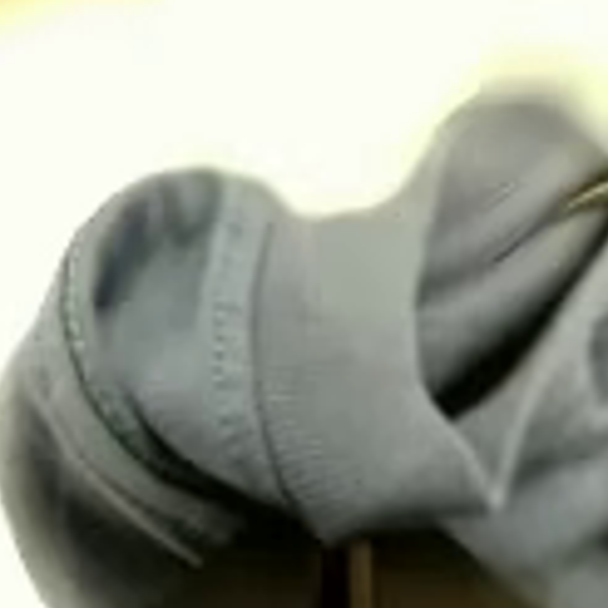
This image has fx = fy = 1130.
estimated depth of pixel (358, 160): 17.9 in.
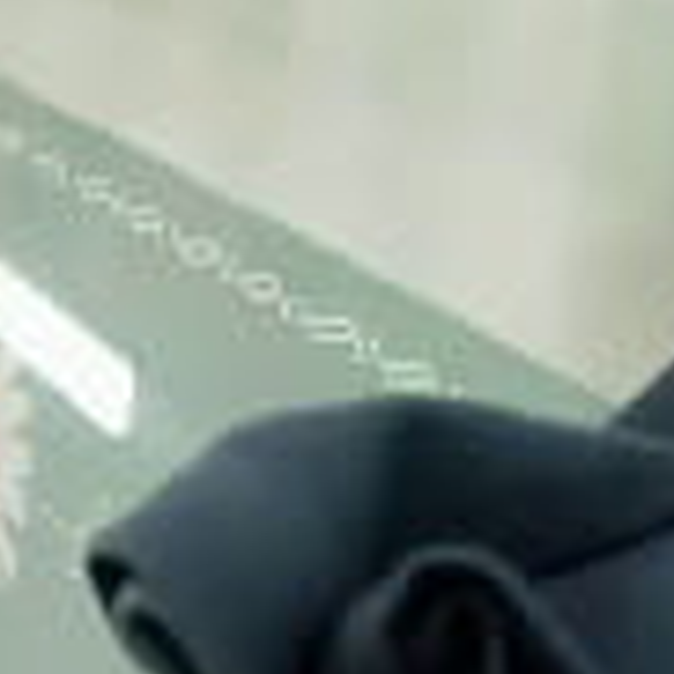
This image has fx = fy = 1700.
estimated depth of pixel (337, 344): 18.4 in.
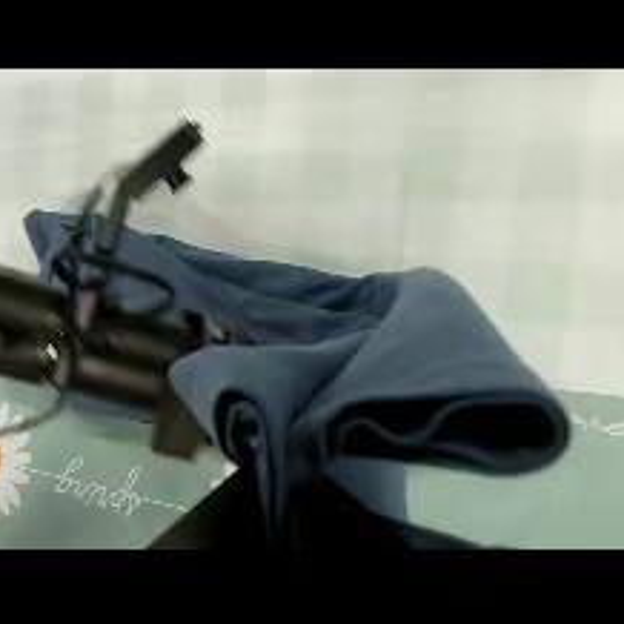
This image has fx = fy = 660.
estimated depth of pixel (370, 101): 19.2 in.
